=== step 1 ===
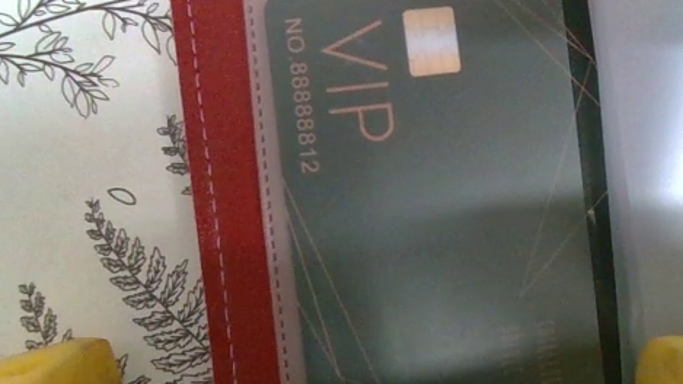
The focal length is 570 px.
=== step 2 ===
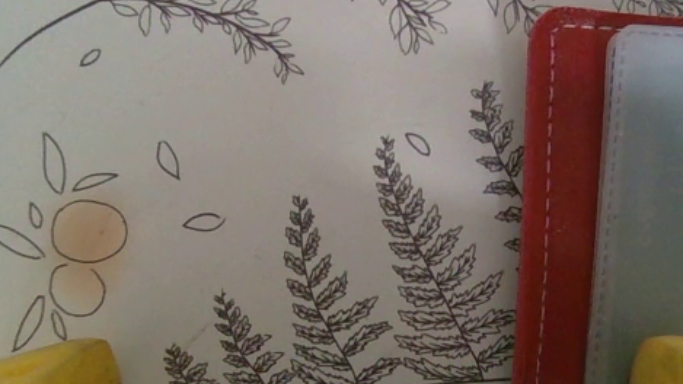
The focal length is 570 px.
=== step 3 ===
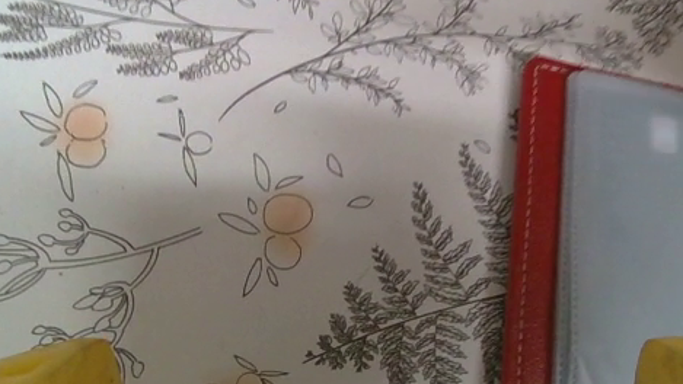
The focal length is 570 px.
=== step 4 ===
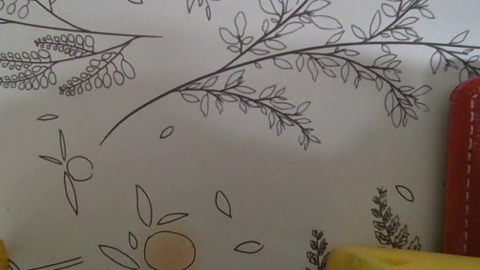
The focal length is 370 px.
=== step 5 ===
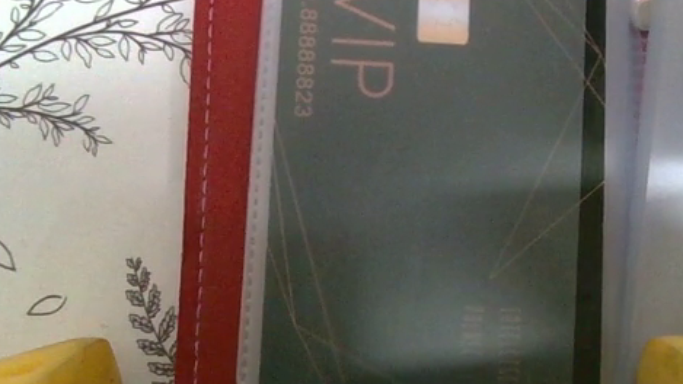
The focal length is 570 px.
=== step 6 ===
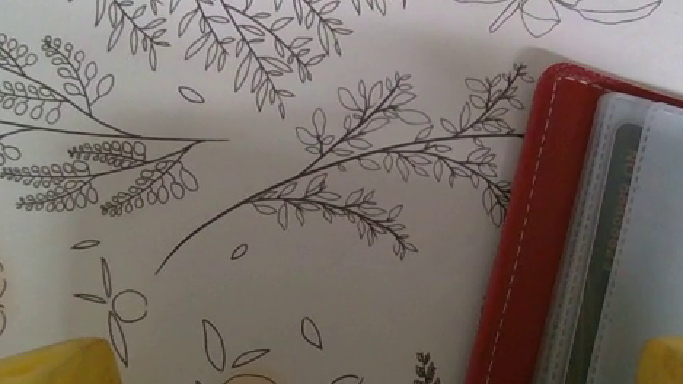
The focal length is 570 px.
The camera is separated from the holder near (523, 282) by 0.12 m.
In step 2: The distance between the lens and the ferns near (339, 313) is 0.10 m.
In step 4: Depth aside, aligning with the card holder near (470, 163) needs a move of 0.06 m to the right and 0.03 m up.
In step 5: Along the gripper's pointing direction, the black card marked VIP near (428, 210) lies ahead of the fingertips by 0.01 m.
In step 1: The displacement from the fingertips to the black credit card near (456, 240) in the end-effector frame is 0.01 m to the right, 0.02 m up and 0.01 m forward.
